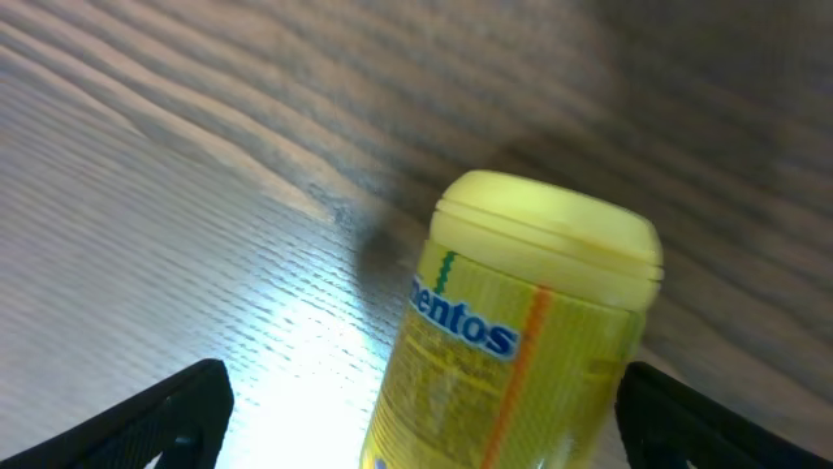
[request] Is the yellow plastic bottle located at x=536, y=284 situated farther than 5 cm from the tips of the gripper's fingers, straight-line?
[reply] no
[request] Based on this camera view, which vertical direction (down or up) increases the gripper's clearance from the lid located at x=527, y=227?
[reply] down
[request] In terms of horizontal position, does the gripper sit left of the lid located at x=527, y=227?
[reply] yes
